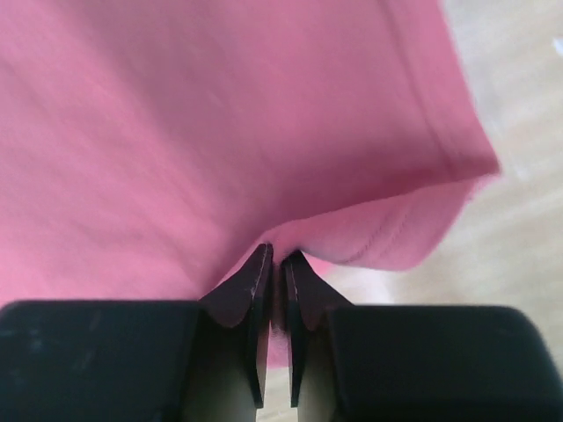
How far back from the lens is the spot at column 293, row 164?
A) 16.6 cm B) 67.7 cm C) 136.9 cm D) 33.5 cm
A
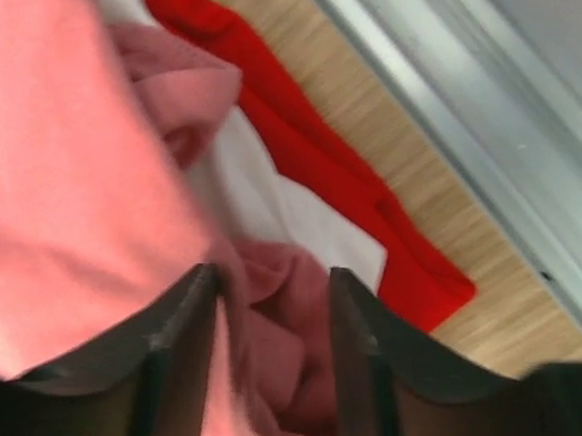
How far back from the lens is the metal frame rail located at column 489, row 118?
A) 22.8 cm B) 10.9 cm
A
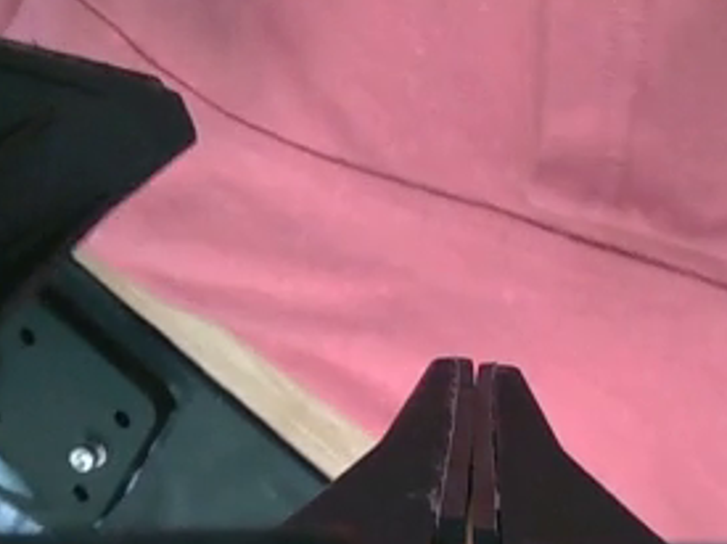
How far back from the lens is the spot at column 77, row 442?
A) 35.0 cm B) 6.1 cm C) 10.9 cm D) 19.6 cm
A
